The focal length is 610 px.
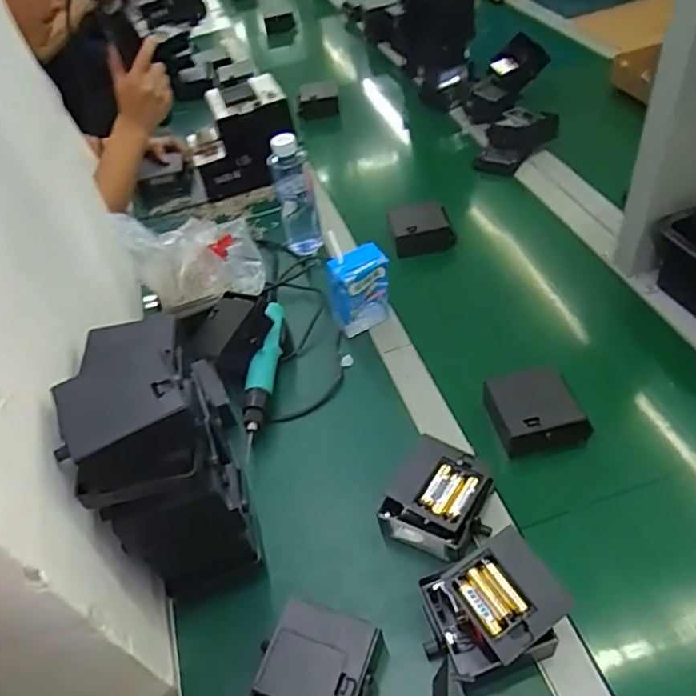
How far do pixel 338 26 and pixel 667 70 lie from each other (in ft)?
4.95

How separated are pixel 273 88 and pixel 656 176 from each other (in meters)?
0.66

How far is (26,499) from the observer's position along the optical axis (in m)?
0.38

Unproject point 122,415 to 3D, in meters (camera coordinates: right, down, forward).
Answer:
(-0.162, 0.049, 0.437)

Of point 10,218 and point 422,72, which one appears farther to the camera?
point 422,72

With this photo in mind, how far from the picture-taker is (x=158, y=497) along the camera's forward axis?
18.43 inches

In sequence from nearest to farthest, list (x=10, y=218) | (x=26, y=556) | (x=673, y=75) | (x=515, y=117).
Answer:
(x=26, y=556)
(x=10, y=218)
(x=673, y=75)
(x=515, y=117)

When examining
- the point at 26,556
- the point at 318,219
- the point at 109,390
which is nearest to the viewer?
the point at 26,556

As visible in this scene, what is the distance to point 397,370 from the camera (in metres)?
0.77

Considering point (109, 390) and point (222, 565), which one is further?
point (222, 565)

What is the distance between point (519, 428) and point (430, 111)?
3.207 ft

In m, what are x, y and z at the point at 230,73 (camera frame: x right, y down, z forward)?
(-0.291, -0.683, 1.508)

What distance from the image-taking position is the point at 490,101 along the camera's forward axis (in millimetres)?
1179

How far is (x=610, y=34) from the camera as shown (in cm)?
154.8

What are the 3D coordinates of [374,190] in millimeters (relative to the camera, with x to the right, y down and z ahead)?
(70, -424, 1622)

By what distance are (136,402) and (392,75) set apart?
1430mm

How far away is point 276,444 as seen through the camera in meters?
0.72

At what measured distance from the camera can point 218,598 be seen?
0.57m

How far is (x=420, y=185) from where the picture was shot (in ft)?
4.87

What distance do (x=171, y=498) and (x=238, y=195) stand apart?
761 mm

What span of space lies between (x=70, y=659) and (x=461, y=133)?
3.598 ft

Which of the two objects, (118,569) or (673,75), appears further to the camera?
(673,75)

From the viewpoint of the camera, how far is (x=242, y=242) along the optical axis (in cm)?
99.4
